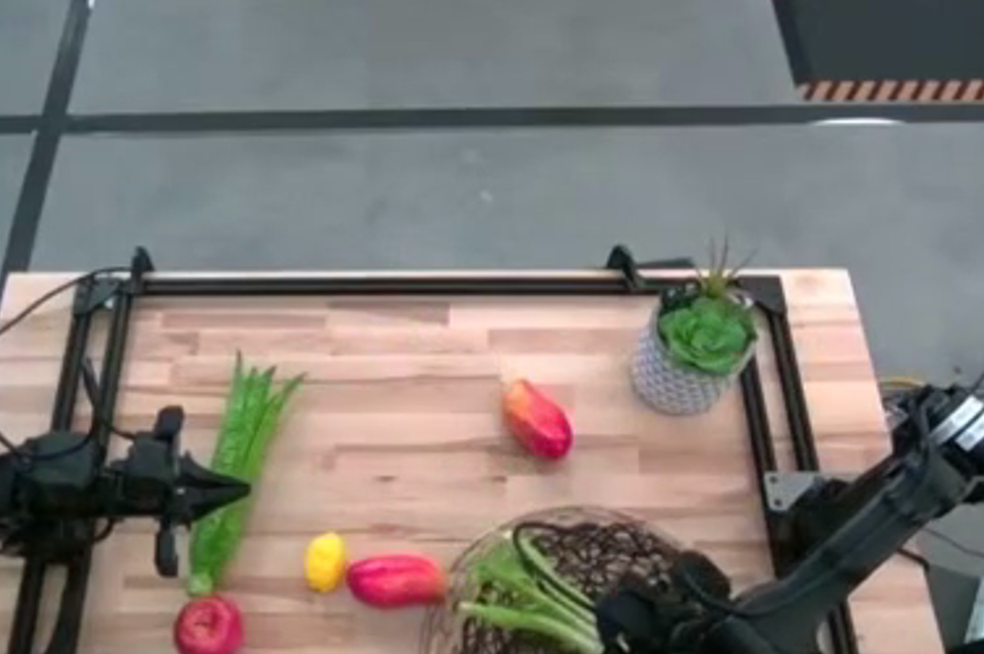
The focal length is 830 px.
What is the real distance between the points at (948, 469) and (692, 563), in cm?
25.3
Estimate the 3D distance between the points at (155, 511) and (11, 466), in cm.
15.4
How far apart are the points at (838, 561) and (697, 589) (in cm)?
19.2
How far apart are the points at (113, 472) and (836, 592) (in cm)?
69.3
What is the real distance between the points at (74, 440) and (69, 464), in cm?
2.5
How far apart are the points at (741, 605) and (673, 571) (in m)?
0.18
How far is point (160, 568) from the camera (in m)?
0.87
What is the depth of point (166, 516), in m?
0.90
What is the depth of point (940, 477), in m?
0.63
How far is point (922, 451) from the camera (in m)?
0.63
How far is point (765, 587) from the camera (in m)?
0.64
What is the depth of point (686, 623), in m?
0.74
